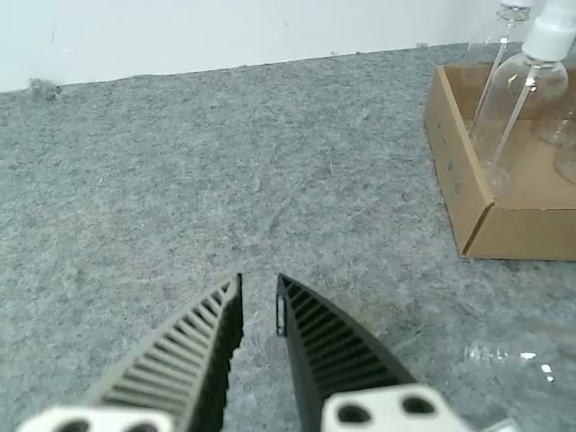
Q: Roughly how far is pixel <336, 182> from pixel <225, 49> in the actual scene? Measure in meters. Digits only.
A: 0.23
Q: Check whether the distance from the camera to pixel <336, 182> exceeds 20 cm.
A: Yes
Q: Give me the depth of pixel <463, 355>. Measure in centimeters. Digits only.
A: 22
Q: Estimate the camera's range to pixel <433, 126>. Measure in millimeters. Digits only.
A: 331
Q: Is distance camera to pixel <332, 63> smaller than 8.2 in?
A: No
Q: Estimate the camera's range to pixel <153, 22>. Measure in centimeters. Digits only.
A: 42
